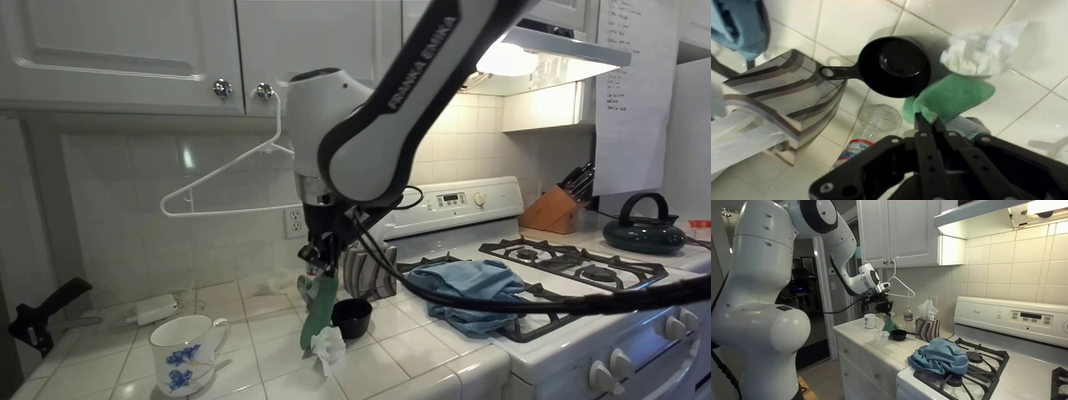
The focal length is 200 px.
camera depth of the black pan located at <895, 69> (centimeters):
31.7
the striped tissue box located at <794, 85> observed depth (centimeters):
29.9
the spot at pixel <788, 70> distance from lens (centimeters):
31.7
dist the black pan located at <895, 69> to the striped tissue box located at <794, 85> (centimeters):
15.1
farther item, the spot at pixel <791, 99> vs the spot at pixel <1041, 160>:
spot at pixel <791, 99>
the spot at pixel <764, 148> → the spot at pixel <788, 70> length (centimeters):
12.2
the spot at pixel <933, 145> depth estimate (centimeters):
11.2
